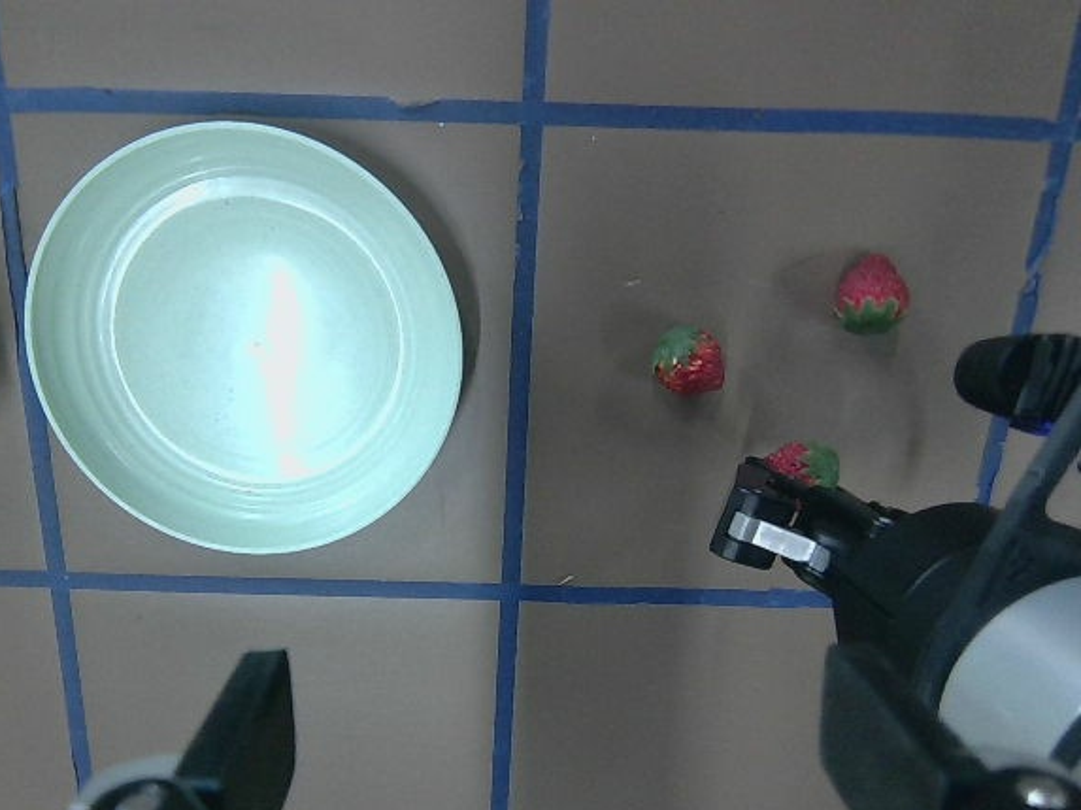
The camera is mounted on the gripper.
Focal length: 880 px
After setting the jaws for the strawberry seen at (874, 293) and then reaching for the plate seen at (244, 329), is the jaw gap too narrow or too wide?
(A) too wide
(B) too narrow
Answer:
(B)
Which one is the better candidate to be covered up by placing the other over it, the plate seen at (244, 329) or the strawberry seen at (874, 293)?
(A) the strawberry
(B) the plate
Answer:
(A)
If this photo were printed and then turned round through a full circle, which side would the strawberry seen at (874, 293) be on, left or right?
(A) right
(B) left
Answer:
(A)
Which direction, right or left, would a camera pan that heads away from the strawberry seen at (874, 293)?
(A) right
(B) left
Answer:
(B)
